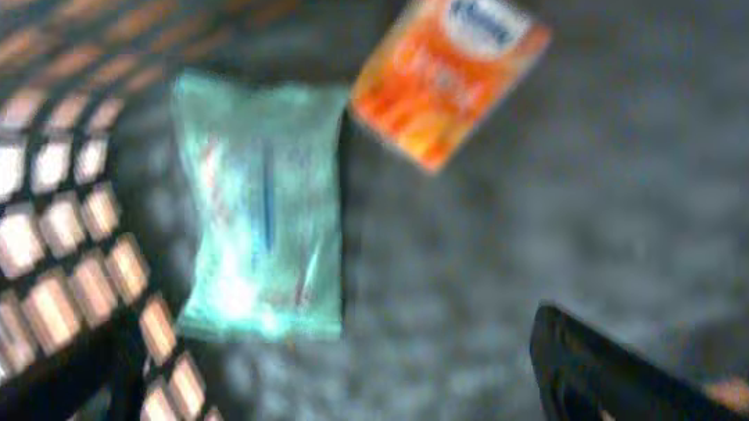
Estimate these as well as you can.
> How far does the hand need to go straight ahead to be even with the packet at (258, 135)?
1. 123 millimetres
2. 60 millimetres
1
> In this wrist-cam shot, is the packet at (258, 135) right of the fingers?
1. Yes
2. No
2
